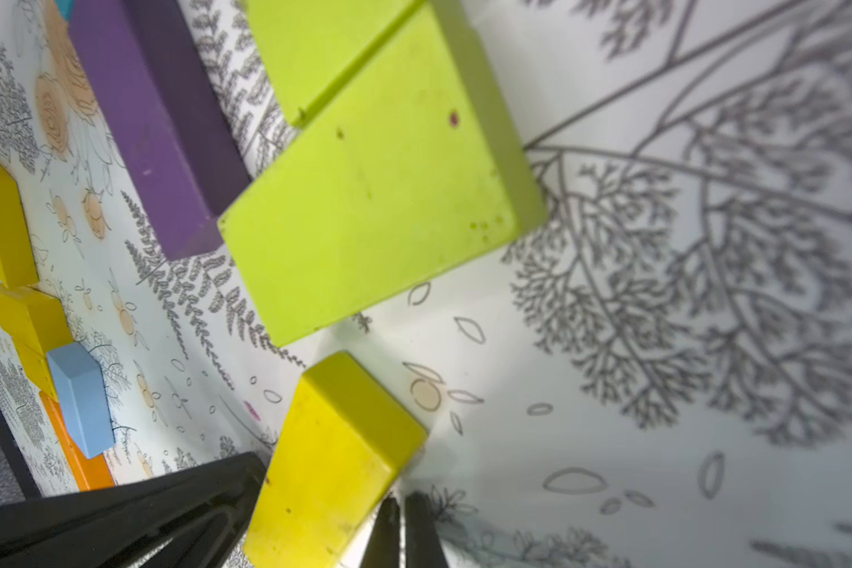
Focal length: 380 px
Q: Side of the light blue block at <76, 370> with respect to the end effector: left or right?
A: left
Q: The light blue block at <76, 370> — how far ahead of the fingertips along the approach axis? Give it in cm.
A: 10.3 centimeters
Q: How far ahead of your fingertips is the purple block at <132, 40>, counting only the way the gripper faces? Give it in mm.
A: 35 millimeters
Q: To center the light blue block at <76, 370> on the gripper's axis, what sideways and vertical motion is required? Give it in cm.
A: 17.5 centimeters to the left; 3.4 centimeters down
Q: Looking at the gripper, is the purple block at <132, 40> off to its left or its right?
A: left
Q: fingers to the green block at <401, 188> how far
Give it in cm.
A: 7.7 centimeters
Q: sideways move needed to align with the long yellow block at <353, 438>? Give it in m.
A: 0.010 meters to the left
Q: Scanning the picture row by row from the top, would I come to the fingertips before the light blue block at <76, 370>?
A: no
